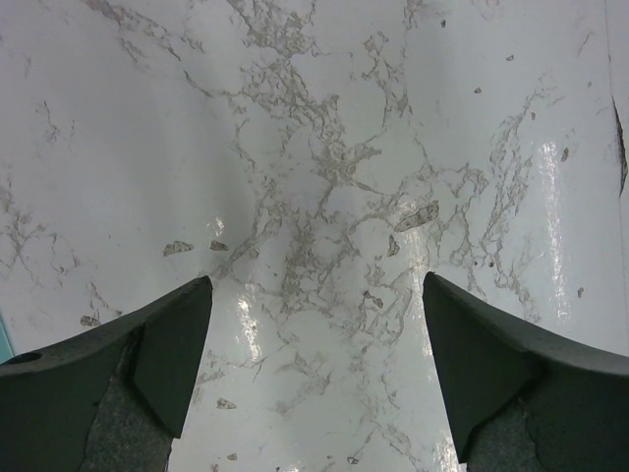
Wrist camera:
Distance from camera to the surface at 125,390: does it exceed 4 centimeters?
Yes.
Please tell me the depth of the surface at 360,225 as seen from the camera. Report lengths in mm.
It's roughly 203 millimeters from the lens.
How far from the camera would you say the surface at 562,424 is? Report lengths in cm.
Somewhere near 6.4 centimeters.
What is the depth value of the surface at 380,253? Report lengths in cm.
The depth is 20.6 centimeters.
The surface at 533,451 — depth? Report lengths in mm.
The depth is 74 millimeters.
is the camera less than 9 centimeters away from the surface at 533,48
No.
